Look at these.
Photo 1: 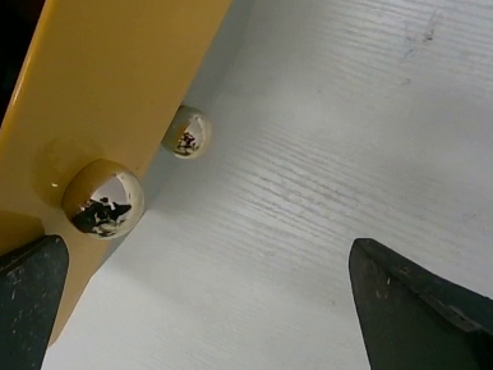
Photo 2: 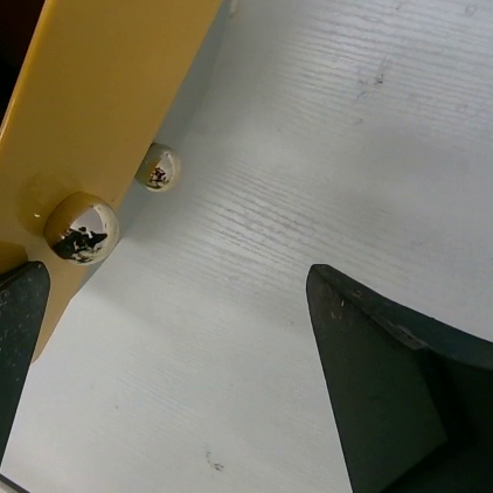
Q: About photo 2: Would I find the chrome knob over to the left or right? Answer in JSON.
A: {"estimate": "left"}
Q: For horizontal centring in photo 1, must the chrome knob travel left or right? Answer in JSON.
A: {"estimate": "right"}
